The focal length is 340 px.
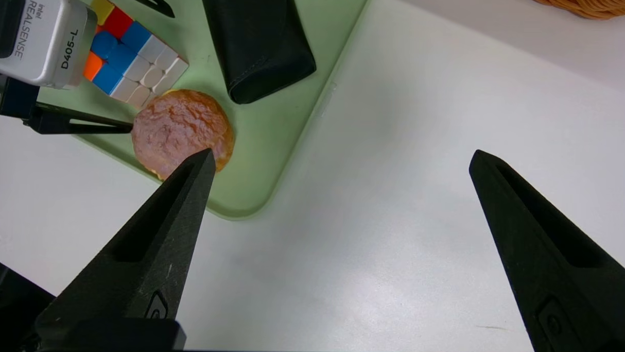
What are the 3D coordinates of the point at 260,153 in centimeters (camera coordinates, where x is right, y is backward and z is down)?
(-4.4, -28.2, -1.9)

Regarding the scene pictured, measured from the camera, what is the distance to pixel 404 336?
265mm

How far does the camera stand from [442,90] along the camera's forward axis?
0.27m

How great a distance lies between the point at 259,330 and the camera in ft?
0.91

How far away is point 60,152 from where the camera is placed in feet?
1.00

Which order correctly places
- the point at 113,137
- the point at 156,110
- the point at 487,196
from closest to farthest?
1. the point at 487,196
2. the point at 156,110
3. the point at 113,137

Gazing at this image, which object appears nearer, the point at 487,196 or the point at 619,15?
the point at 487,196

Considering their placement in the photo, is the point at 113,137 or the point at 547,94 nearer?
the point at 547,94

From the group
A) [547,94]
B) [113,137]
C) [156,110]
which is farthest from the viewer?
[113,137]

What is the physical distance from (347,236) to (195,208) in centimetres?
18.9

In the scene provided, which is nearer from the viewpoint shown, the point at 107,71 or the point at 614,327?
the point at 614,327

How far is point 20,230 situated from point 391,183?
1.120 feet

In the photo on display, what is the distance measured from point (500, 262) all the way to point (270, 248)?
0.18 metres

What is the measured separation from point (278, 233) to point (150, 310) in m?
0.21

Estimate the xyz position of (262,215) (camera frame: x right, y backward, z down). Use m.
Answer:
(-0.042, -0.282, 0.033)

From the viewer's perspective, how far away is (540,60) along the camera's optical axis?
26.1cm

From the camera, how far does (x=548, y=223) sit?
8.5 centimetres

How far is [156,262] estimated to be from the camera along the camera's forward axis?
0.07m

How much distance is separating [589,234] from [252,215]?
0.26 meters

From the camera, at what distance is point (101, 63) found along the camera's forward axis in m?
0.24

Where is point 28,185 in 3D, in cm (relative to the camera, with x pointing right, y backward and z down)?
(-26.5, -30.9, 0.9)

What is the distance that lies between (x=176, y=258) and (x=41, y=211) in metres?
0.31

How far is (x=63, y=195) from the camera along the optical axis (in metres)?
0.30
